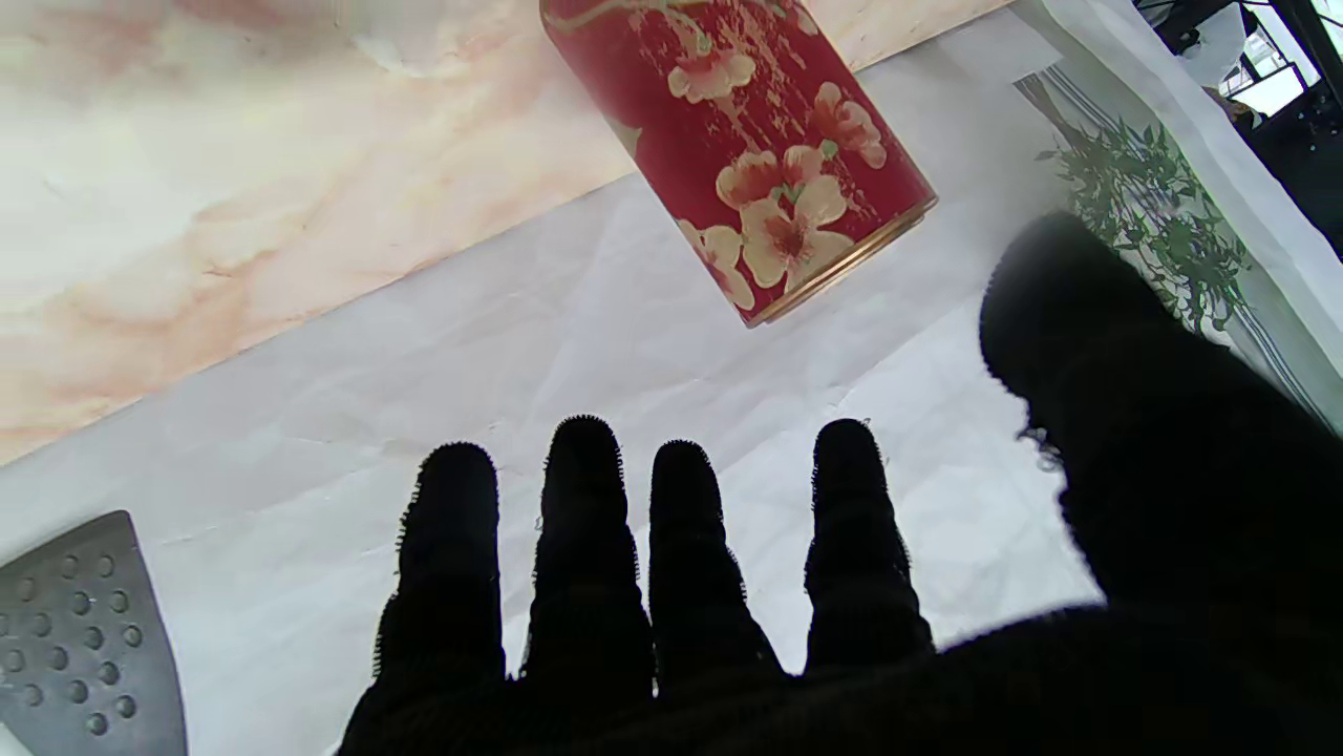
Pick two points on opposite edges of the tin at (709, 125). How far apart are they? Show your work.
Real span ≈ 8.6 cm
Endpoints: (641, 172), (829, 43)
Span in the image = sqrt((829 - 641)^2 + (172 - 43)^2) = 228 px
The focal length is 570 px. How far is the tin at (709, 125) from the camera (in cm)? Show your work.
Distance = focal length * real span / span in the image = 570 * 8.6 / 228 = 21.5 cm
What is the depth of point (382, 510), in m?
0.336
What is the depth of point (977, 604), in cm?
45.3
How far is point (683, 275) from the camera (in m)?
0.449
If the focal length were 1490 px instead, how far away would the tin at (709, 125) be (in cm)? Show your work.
Distance = focal length * real span / span in the image = 1490 * 8.6 / 228 = 56.2 cm
